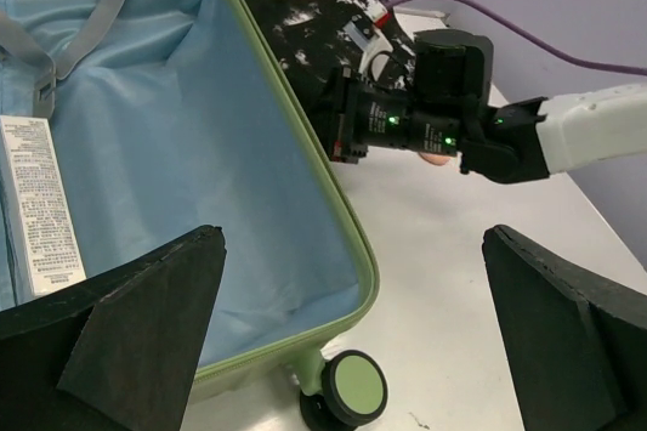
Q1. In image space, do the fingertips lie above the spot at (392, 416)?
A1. yes

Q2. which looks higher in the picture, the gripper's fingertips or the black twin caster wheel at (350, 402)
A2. the gripper's fingertips

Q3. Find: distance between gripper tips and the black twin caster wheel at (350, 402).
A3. about 25.8 cm

